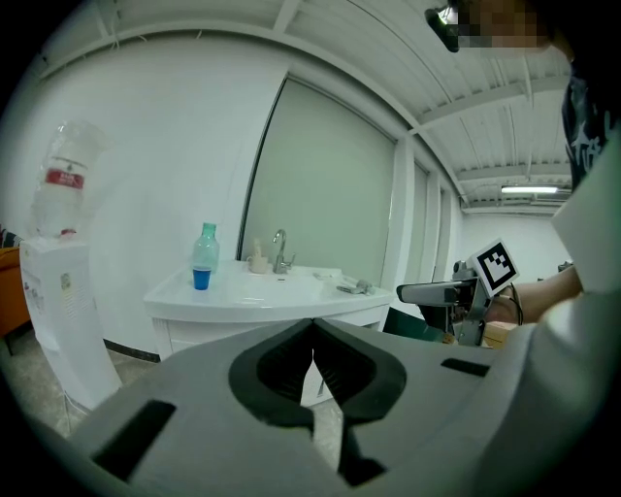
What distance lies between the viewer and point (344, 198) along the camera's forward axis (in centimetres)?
130.3

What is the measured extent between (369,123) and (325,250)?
166.1 centimetres

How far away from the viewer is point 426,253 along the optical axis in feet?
6.80

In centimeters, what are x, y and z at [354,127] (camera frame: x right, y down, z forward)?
(47.6, -132.1, 130.7)

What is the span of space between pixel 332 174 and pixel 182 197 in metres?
1.14

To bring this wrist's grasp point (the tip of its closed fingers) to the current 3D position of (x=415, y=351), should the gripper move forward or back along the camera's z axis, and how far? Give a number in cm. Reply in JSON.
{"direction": "back", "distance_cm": 6.2}

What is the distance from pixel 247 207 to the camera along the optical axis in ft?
3.09

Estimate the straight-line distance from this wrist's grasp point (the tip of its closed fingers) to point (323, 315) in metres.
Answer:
0.43

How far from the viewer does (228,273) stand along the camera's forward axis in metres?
0.71

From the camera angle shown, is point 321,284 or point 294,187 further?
point 294,187

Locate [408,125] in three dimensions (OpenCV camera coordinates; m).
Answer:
(1.374, -1.721, 1.470)

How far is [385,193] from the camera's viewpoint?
5.183ft

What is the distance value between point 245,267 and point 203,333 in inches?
19.45

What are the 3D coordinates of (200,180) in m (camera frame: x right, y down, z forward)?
(-0.629, -0.385, 0.670)

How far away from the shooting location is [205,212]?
0.70 meters

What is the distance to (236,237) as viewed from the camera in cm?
79.3

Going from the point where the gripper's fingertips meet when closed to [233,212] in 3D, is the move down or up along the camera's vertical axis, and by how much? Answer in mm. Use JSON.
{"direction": "up", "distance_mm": 259}

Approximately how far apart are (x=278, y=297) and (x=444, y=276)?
3.33 metres

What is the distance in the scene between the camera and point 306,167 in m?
1.11

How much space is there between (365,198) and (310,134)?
0.82m

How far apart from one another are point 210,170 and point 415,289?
1.02 meters

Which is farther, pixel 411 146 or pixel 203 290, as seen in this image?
pixel 411 146

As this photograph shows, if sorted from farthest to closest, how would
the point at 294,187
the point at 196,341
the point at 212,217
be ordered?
the point at 294,187 > the point at 212,217 > the point at 196,341

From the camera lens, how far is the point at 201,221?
27.59 inches

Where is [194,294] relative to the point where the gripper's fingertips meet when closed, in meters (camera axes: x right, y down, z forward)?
(-0.390, 0.101, 0.283)

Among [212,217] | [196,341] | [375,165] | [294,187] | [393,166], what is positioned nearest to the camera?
[196,341]

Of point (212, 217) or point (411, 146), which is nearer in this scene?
point (212, 217)
